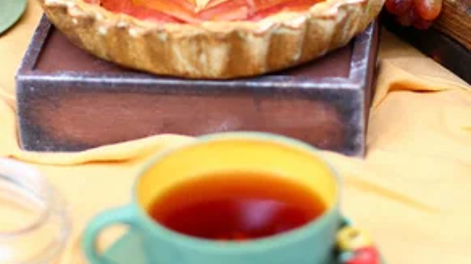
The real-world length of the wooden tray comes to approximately 21 cm.
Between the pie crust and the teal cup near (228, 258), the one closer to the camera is the teal cup.
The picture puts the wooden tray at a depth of 114 cm.
